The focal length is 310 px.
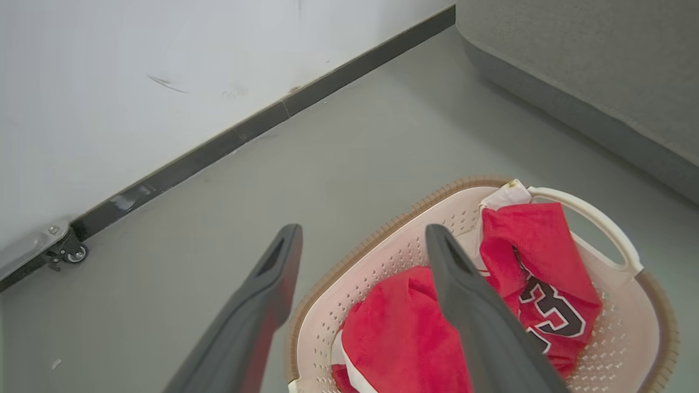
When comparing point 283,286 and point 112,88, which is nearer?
point 283,286

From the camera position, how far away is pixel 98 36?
0.45 m

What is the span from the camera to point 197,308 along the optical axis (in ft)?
1.58

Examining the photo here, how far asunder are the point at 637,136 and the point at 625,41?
0.12 meters

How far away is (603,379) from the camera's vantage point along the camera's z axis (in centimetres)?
24.1

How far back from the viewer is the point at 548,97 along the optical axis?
45.8 cm

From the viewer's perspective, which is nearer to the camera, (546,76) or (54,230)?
(546,76)

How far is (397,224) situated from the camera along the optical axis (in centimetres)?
30.8

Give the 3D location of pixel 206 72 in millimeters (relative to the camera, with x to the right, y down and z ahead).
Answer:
(-246, -215, 554)

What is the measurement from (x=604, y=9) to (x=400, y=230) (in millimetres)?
335

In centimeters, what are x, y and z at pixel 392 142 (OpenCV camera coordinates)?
(8.4, -10.2, 58.9)

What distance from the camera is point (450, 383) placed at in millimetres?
274

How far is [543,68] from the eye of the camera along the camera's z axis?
0.42 metres

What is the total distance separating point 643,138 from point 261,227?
573 millimetres

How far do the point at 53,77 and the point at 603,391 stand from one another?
75.4cm

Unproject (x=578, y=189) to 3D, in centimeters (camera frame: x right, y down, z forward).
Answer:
(35.9, -1.2, 45.2)

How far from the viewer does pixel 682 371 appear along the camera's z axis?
0.30m

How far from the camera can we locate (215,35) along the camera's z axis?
524mm

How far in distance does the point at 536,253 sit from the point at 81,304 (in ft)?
2.29

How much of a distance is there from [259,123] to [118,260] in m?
0.37

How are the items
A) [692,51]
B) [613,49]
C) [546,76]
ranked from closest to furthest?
[692,51] → [613,49] → [546,76]

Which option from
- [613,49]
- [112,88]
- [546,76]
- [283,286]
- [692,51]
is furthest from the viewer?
[112,88]

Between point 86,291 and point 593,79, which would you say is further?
point 86,291
